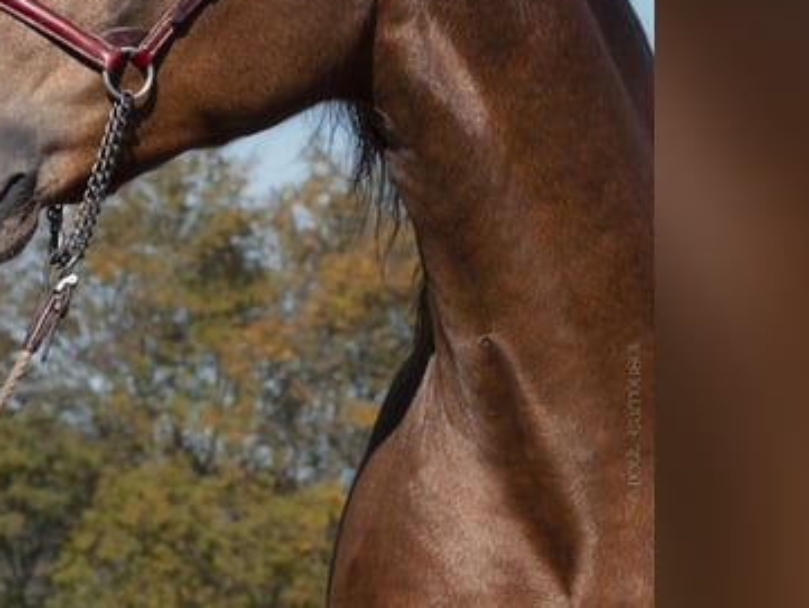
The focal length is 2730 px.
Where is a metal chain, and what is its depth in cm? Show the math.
Location: (93, 191)
Edges: (54, 277), (131, 95)
Span in the image = sqrt((131 - 54)^2 + (277 - 95)^2) = 198 px
Real span: about 17.5 cm
Depth = focal length * real span / span in the image = 2730 * 17.5 / 198 = 241.3 cm
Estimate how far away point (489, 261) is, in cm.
243.5
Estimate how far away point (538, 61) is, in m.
2.468
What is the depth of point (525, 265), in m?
2.426
